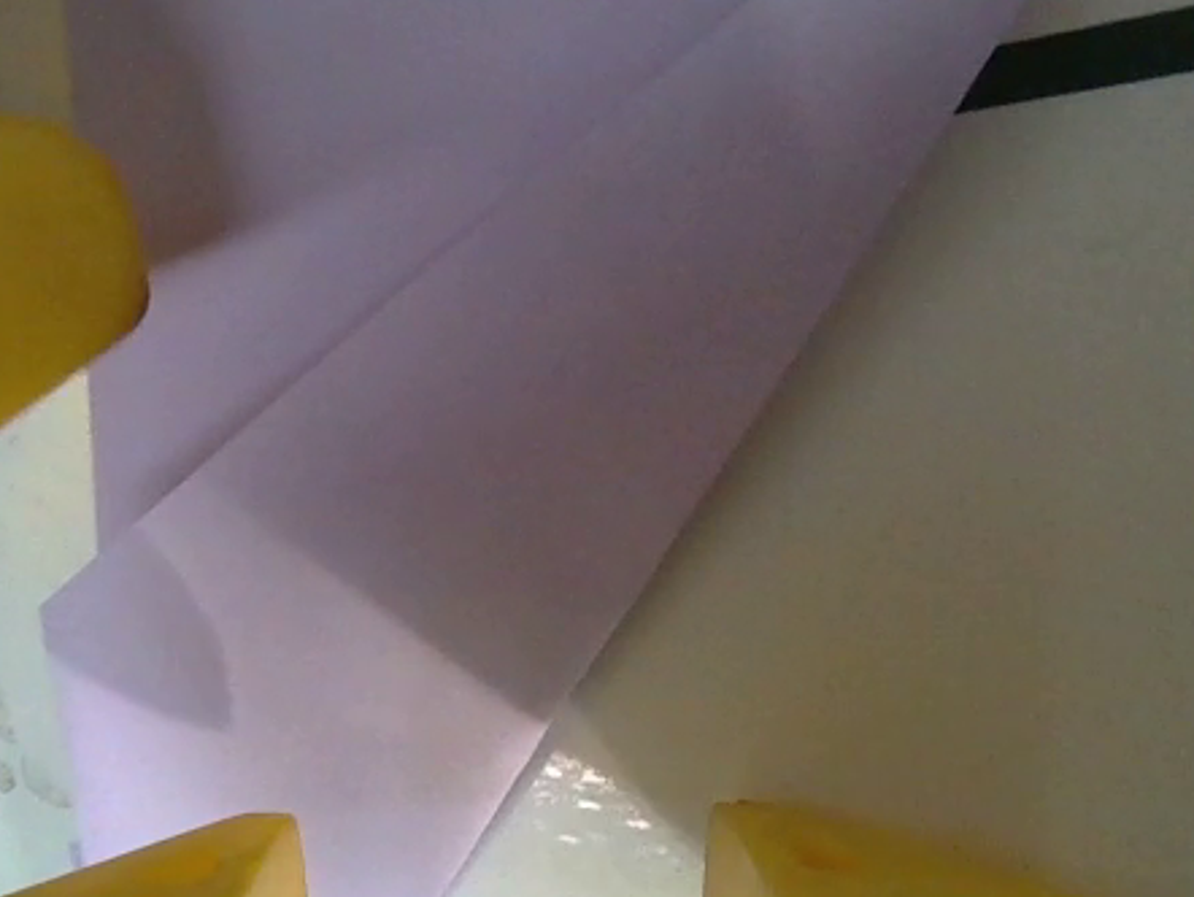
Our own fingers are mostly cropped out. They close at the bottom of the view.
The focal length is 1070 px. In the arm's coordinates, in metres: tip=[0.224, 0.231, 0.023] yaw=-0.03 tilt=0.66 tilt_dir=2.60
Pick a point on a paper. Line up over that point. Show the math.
Paper: pixel (498, 301)
Where the gripper would land: (572, 810)
Offset right in the picture ≈ -0.005 m
Offset up in the picture ≈ 0.049 m
Picture right, in the arm's axes = (cos(yaw), sin(yaw)) = (cos(-0.03), sin(-0.03)) = (1.000, -0.030)
Picture up, in the arm's axes = (-sin(yaw), cos(yaw)) = (0.030, 1.000)
Move = offset right · picture right + offset up · picture up = -0.005 · (1.000, -0.030) + 0.049 · (0.030, 1.000) = (-0.004, 0.049) m
New position = tip + move = (0.224, 0.231) + (-0.004, 0.049) = (0.220, 0.280) m
Distance to move = √((-0.004)² + 0.049²) = 0.049 m
Lined up already (within 0.02 m)? 0.049 ≥ 0.02, so no
